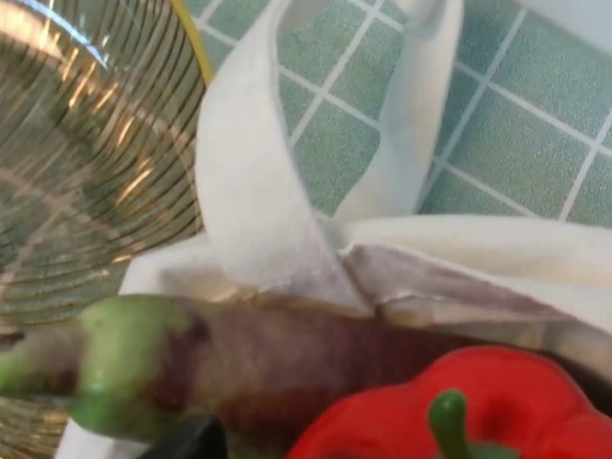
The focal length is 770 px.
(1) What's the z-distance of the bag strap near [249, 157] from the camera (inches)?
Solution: 6.7 inches from the camera.
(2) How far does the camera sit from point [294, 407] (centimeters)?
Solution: About 16.0 centimeters from the camera.
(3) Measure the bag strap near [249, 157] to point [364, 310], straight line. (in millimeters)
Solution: About 44 millimeters.
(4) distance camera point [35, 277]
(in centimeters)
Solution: Approximately 23.5 centimeters.
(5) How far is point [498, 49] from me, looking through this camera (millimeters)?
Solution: Roughly 289 millimeters from the viewpoint.
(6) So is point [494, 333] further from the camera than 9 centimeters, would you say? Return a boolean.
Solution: True
